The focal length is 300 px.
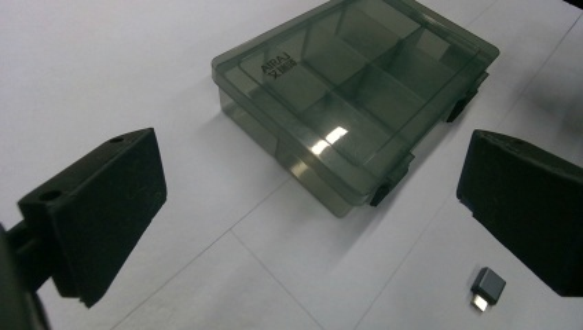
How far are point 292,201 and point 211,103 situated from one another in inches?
4.07

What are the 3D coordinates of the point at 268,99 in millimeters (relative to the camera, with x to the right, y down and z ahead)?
(-14, -42, 190)

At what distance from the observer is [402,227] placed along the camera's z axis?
206 millimetres

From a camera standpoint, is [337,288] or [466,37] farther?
[466,37]

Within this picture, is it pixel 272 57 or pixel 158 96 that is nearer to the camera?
pixel 272 57

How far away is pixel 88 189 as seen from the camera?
6.1 centimetres

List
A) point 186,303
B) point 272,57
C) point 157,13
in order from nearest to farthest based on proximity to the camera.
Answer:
point 186,303
point 272,57
point 157,13

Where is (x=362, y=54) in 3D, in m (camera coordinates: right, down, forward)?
(0.059, -0.092, 0.248)

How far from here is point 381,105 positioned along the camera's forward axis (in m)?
0.24

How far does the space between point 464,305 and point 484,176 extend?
14.4cm

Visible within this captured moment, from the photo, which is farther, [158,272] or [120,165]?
[158,272]

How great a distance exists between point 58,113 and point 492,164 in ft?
0.85

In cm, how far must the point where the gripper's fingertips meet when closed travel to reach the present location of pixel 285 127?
7.6

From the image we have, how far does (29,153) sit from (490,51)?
13.84 inches

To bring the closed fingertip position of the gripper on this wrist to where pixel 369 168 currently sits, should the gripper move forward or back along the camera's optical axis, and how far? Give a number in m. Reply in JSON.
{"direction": "forward", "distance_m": 0.065}

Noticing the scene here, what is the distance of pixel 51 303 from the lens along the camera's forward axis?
15.3 centimetres

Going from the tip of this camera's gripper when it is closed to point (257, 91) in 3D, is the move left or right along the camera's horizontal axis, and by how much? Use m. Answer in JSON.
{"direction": "left", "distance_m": 0.026}

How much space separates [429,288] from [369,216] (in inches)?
2.24

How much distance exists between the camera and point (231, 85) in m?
0.19

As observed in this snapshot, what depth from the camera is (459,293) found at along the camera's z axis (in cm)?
18.8

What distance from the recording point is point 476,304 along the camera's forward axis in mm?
185

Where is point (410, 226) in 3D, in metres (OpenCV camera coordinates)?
(0.083, 0.042, 0.207)

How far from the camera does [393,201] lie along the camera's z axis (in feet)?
0.71

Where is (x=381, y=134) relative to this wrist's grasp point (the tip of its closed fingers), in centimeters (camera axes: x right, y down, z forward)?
(5.2, -1.5, 8.0)

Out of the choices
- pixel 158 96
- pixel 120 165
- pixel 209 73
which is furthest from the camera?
pixel 209 73

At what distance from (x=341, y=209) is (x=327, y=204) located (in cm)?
1.2

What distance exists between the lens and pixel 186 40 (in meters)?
0.27
